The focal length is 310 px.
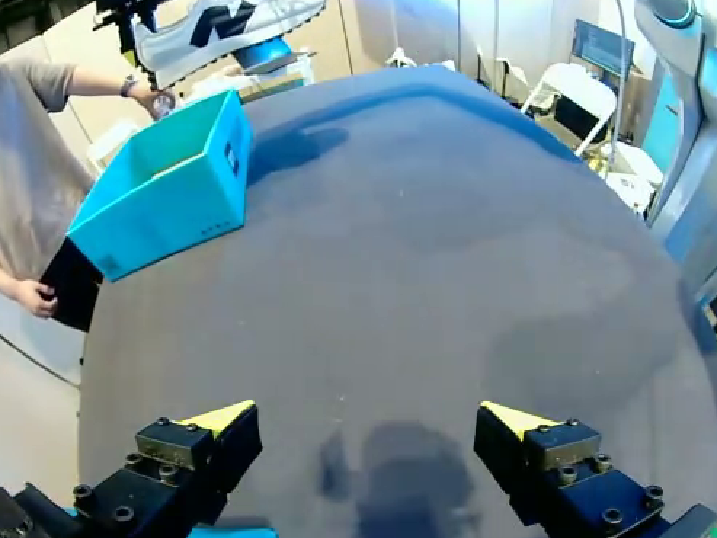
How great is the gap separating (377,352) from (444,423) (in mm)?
98

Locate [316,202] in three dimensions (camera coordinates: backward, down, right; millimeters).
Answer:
(-463, -102, -65)

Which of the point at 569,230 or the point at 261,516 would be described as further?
the point at 569,230

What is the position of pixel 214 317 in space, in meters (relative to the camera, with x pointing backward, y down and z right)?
(-0.358, 0.059, -0.184)

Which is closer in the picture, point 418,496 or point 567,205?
point 418,496

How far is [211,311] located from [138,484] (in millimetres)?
347

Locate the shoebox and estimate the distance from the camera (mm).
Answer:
[170,202], 378 mm

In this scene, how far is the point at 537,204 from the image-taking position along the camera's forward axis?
403 mm

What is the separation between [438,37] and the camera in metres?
1.662

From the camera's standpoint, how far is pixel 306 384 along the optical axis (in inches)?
11.44

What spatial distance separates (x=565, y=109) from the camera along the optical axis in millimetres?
1898

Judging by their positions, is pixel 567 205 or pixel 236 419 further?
pixel 567 205

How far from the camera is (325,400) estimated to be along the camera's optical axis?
0.278 meters

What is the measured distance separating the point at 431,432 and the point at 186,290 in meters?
0.368

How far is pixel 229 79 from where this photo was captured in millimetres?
1461

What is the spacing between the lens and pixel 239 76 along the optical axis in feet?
4.739

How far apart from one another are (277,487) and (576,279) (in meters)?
0.410

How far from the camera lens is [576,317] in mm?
286
